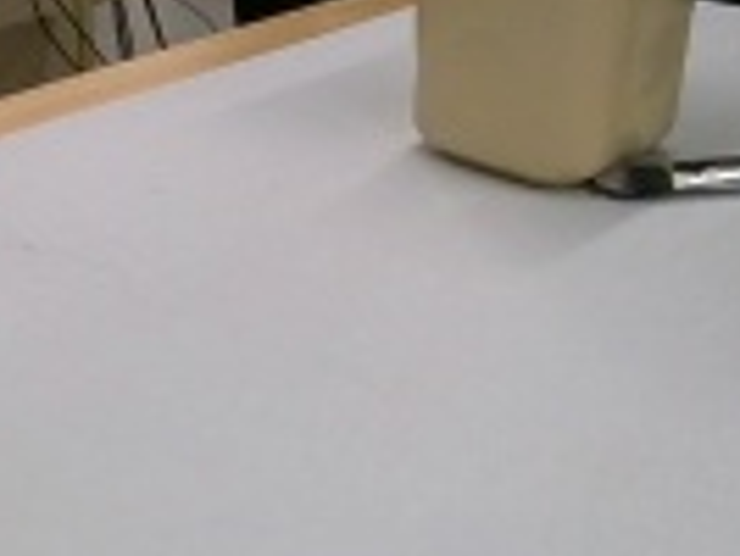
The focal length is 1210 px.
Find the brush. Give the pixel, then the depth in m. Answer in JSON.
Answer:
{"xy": [687, 175], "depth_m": 0.468}

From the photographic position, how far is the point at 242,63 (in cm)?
60.8

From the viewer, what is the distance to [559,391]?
0.35 m

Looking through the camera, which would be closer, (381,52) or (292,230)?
(292,230)

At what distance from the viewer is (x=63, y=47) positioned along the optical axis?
1.72m

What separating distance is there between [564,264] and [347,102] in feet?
0.57

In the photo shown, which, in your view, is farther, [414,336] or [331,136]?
[331,136]

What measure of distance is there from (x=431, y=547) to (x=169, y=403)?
0.09 metres

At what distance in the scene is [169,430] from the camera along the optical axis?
1.049 ft

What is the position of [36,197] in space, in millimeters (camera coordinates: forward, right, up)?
(455, -129, 31)

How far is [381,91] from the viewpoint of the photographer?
575 mm

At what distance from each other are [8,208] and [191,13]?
1675 millimetres

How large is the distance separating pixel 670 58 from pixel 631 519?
0.741 ft

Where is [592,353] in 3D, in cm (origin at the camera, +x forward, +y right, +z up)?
(36.8, 6.1, -2.1)

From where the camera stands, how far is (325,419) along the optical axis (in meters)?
0.33

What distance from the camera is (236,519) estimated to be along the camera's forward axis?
28.9 cm

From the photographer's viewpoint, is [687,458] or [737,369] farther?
[737,369]

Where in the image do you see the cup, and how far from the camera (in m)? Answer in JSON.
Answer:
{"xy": [559, 8], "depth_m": 0.432}

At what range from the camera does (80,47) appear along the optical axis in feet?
5.70
